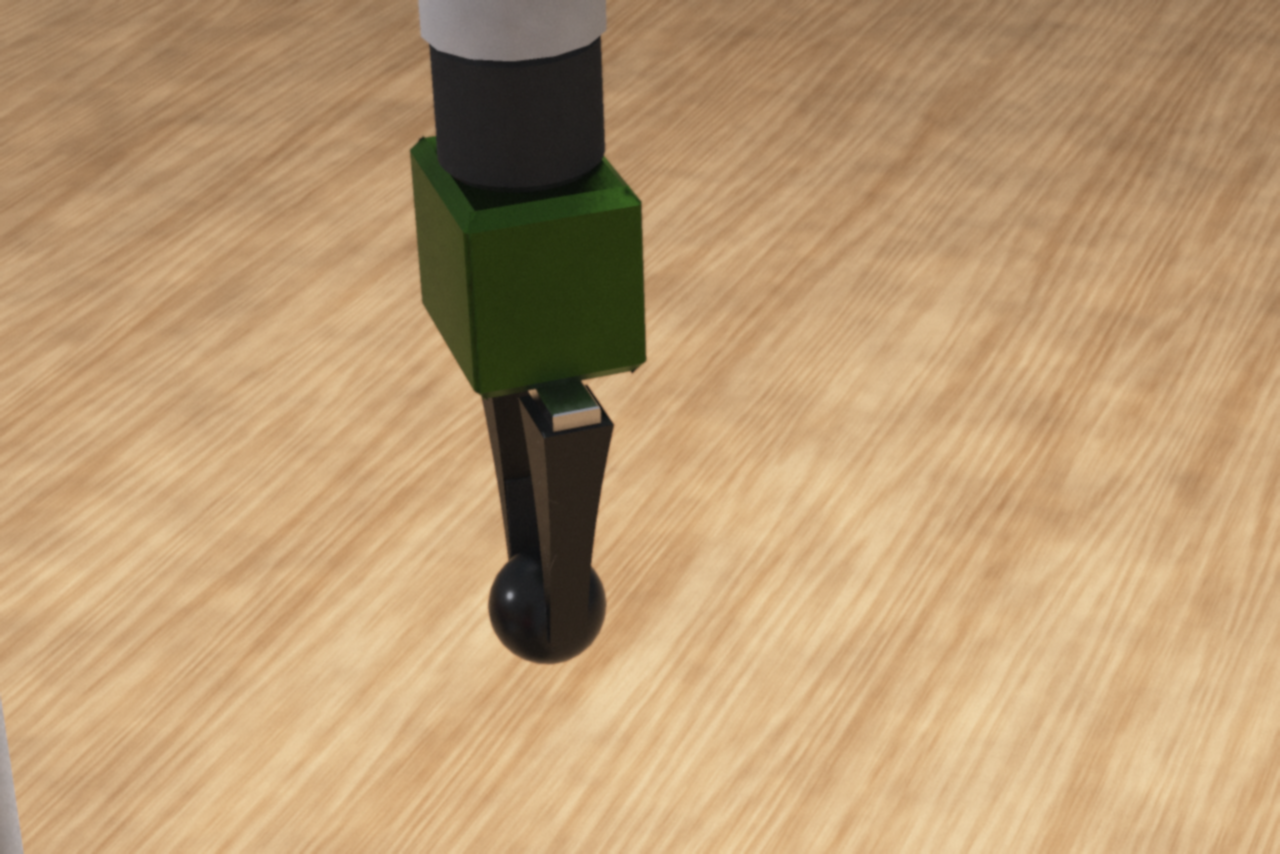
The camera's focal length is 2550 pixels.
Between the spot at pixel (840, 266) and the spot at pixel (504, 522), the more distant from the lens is the spot at pixel (840, 266).
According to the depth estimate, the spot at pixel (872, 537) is 121 cm from the camera.
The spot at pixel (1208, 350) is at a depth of 138 cm.
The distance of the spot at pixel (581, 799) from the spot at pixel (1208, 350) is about 52 cm.
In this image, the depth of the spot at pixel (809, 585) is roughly 117 cm.
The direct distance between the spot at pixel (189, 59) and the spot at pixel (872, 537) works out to 77 cm.
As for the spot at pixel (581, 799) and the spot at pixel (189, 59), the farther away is the spot at pixel (189, 59).
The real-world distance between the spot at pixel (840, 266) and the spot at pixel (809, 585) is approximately 35 cm.
